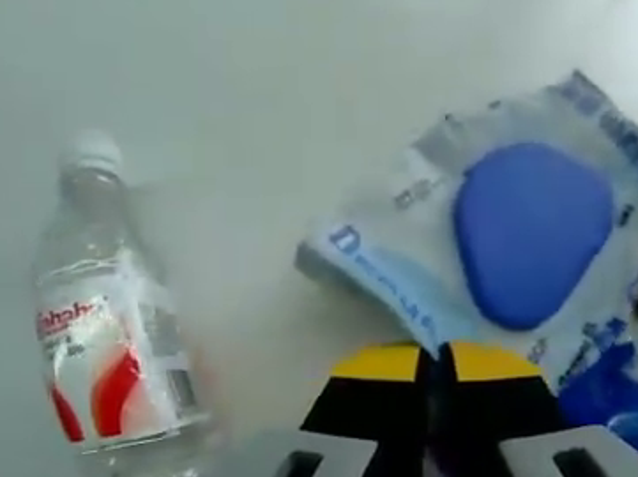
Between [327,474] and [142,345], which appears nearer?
[327,474]

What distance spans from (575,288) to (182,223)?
180mm

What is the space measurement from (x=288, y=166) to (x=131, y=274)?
95mm

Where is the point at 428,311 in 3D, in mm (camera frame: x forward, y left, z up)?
(119, -35, -25)

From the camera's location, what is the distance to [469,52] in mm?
221

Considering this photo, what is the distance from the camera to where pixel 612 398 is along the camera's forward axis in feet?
0.42

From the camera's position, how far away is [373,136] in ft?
0.63

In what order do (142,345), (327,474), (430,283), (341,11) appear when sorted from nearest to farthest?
1. (327,474)
2. (142,345)
3. (430,283)
4. (341,11)

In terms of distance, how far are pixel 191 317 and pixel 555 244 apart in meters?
0.16

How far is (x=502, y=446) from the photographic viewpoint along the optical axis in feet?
0.19

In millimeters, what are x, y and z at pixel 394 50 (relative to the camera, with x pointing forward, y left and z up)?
(214, -44, 119)

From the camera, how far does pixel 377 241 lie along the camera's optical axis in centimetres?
12.5

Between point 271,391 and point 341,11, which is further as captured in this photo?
point 341,11

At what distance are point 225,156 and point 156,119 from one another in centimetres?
4.9

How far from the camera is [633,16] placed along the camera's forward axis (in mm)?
295

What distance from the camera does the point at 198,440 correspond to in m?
0.14

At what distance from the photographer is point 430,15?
0.760ft

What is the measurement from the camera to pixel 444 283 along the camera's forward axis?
0.13m

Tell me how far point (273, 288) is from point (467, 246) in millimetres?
82

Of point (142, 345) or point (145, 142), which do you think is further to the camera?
point (145, 142)

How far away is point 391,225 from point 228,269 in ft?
0.25

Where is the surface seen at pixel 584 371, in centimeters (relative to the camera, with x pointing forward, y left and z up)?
(13.4, -11.5, -6.8)

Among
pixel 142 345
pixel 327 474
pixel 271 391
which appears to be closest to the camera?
pixel 327 474
